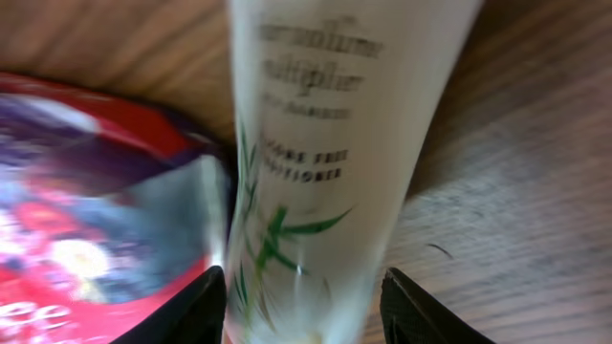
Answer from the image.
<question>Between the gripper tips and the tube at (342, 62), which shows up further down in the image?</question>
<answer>the gripper tips</answer>
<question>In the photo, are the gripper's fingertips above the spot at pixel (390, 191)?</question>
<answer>no</answer>
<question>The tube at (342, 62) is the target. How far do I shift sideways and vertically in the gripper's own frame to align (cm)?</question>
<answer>1.0 cm right, 6.3 cm up</answer>
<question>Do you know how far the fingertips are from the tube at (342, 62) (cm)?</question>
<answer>approx. 6.5 cm</answer>
